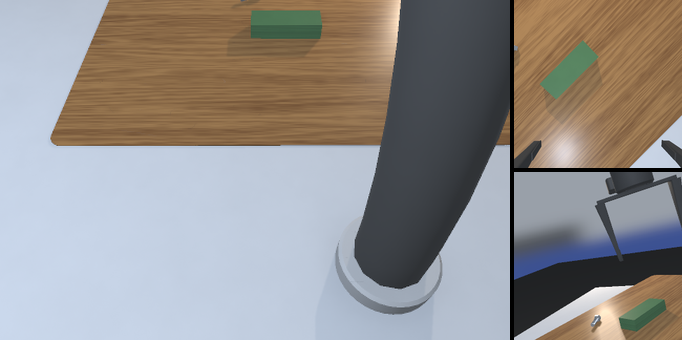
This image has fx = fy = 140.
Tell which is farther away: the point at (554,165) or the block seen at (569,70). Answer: The point at (554,165).
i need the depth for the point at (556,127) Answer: Approx. 252 mm.
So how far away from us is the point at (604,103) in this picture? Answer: Approx. 261 mm.
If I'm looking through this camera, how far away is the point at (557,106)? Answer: Approx. 248 mm.
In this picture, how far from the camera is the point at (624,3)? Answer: Approx. 247 mm.
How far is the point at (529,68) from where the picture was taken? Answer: Approx. 233 mm.
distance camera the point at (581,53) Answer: Approx. 223 mm.
